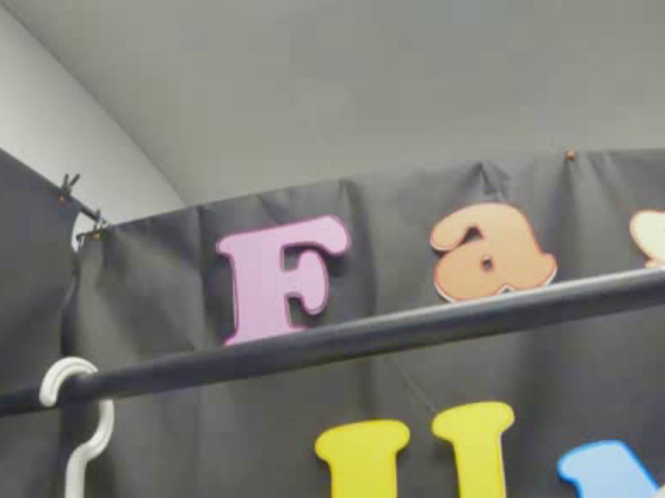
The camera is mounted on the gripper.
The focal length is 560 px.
whether the spot at [368, 403] is farther from the viewer than the spot at [210, 50]
True or false?
false

If I'm looking through this camera, how far away is the spot at [295, 486] (metres)? Leave out the unit.
0.81

Tell me: the spot at [87, 111] or the spot at [111, 308], which is nearer the camera?
spot at [111, 308]

Camera distance of the spot at [541, 85] (metres)? Leave out the unit.
2.50

